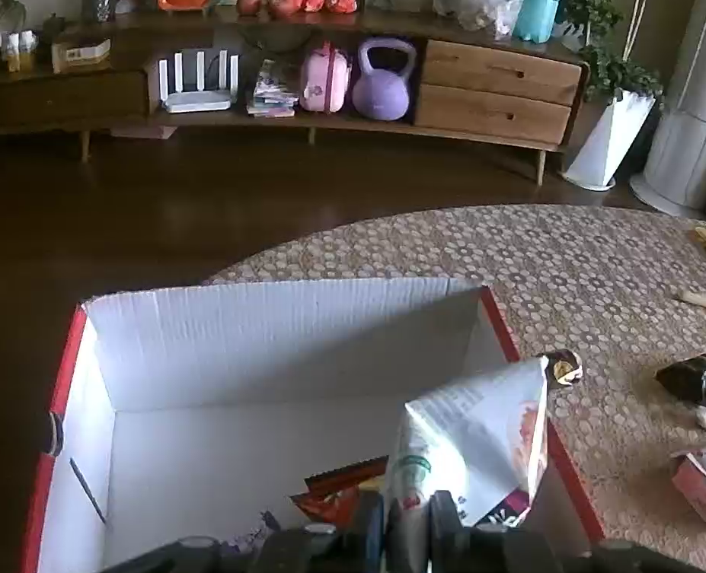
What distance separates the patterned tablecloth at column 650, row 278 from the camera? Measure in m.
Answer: 0.625
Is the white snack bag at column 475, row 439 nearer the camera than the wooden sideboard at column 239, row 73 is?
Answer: Yes
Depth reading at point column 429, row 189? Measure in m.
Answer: 1.785
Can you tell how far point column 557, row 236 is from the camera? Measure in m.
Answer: 0.673
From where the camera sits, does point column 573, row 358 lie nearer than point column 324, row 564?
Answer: No
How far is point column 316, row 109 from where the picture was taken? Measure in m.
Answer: 1.746
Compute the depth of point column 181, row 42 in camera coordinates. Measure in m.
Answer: 1.711
